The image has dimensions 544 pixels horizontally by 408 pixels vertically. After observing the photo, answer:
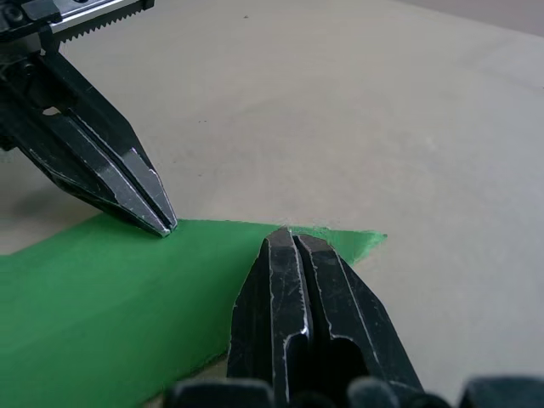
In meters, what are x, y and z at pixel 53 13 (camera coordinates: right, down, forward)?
(-0.071, -0.062, 0.107)

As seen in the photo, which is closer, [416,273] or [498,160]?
[416,273]

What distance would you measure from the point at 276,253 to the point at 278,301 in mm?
15

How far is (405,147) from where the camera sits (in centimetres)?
13.5

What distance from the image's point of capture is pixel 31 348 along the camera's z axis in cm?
9.3

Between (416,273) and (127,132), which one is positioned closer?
(416,273)

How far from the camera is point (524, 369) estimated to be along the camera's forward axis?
3.14 inches

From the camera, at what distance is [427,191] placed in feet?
0.391

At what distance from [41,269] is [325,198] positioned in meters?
0.100

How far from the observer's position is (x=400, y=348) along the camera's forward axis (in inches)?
2.37

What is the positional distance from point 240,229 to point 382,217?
4.9cm

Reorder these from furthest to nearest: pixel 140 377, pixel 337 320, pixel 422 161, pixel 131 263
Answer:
pixel 422 161 > pixel 131 263 > pixel 140 377 > pixel 337 320

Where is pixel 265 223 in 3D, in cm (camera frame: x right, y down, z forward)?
(-0.2, 0.7, 11.6)

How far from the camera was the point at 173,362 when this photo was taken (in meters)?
0.086

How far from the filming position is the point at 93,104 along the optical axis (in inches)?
4.62

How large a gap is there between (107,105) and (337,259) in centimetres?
9.8

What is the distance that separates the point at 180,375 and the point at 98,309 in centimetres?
3.4

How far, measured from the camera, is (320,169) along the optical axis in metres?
0.132

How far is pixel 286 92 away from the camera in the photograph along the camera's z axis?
16.8 centimetres

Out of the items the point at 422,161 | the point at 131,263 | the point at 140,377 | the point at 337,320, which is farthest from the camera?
the point at 422,161

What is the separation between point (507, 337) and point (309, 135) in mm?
99

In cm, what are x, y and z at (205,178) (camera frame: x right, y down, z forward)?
(-2.6, -1.0, 13.4)
